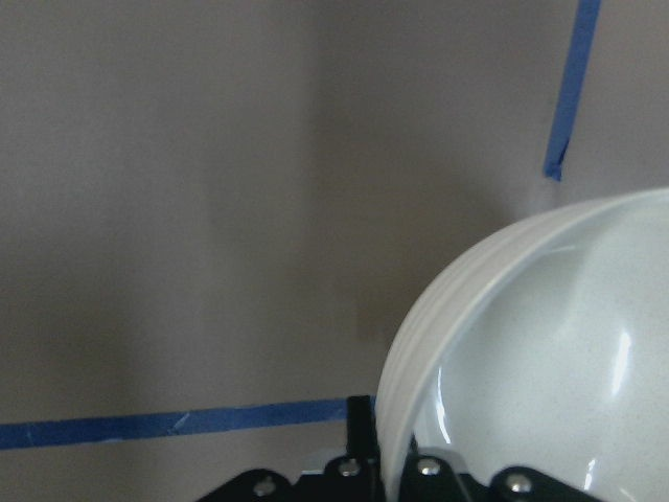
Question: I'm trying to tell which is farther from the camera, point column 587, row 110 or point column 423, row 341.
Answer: It's point column 587, row 110.

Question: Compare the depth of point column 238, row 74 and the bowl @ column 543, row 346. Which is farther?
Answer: The bowl @ column 543, row 346.

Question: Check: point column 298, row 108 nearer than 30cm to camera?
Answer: yes

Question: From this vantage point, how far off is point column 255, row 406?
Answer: Somewhere near 18.3cm.

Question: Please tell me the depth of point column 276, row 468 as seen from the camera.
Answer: It's roughly 19.3cm from the lens.

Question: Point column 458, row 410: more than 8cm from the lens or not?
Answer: yes

